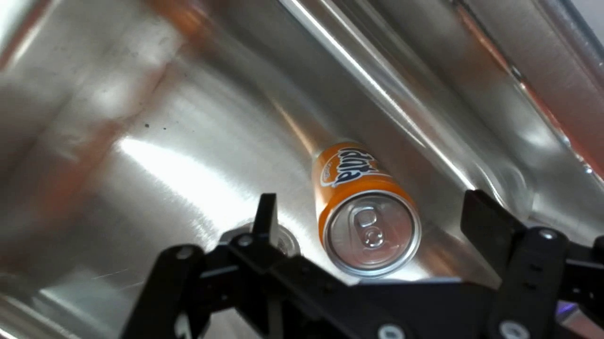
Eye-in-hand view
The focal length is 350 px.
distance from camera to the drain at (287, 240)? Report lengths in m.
Looks like 0.29 m.
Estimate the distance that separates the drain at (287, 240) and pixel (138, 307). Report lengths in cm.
About 21 cm.
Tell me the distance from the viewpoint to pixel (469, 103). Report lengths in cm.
Approximately 25 cm.
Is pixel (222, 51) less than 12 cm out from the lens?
nope
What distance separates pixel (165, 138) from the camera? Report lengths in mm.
Approximately 260 mm.
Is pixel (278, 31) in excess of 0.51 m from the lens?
nope
